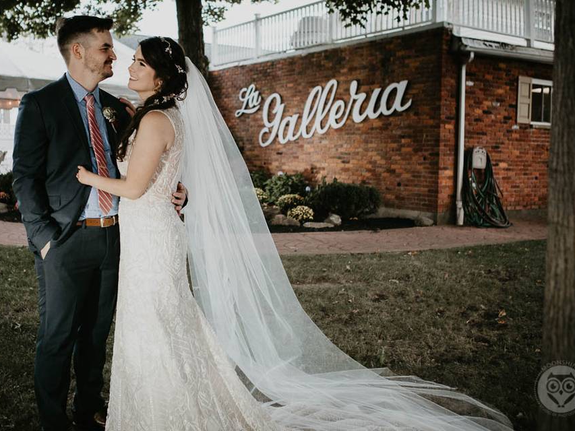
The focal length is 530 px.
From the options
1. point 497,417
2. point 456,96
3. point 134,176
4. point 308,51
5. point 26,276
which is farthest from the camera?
point 308,51

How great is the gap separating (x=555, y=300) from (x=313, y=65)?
11674 mm

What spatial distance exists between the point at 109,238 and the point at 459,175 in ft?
30.3

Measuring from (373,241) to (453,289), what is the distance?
3.02 metres

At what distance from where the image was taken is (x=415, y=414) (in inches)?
124

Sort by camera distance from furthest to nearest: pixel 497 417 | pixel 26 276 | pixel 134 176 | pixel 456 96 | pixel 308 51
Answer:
1. pixel 308 51
2. pixel 456 96
3. pixel 26 276
4. pixel 497 417
5. pixel 134 176

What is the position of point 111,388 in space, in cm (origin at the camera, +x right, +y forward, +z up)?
(-91, 275, -90)

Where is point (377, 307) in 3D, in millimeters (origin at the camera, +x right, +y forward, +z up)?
(905, 5360, -922)

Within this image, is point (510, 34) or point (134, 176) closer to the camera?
point (134, 176)

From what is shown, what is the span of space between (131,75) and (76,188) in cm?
67

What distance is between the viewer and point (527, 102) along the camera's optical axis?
12.0 m

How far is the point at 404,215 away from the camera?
11258 mm

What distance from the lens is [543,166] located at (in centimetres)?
1254

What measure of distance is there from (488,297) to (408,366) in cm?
218

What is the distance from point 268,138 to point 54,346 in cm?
1191

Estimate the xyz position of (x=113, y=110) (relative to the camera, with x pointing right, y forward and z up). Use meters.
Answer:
(-0.98, 2.99, 0.59)

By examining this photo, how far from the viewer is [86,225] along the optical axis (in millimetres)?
2808

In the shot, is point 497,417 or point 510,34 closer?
point 497,417

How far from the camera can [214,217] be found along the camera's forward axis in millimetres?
3379

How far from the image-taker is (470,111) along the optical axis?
11.1 metres

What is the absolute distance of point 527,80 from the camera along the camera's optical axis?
1190 cm

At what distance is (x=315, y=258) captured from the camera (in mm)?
7520
